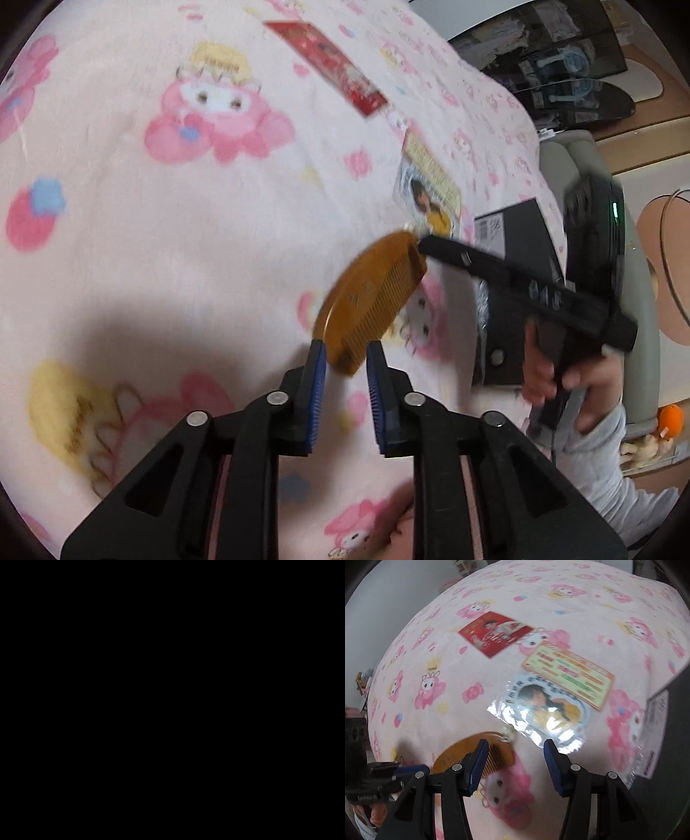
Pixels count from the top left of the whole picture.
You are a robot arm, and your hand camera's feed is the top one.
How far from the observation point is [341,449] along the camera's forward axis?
0.411ft

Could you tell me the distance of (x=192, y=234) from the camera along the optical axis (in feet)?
0.317

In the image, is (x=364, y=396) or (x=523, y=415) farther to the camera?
(x=523, y=415)

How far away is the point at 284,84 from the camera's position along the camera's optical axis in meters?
0.141

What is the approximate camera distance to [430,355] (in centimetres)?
19.6

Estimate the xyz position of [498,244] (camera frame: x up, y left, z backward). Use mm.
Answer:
(48, -202, -299)

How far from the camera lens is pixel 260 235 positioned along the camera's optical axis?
0.120 meters

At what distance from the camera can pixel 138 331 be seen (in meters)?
0.076

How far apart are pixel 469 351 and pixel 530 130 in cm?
122.6

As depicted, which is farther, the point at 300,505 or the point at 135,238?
the point at 300,505

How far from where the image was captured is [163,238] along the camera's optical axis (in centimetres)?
8.7

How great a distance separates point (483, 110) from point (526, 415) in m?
0.923

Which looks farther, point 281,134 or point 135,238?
point 281,134

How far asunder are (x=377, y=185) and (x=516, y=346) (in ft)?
0.746

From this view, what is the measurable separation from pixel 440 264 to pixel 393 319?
89mm

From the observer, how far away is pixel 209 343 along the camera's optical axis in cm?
9.7

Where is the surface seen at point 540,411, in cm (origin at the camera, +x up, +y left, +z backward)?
(-10.1, -15.3, -14.4)
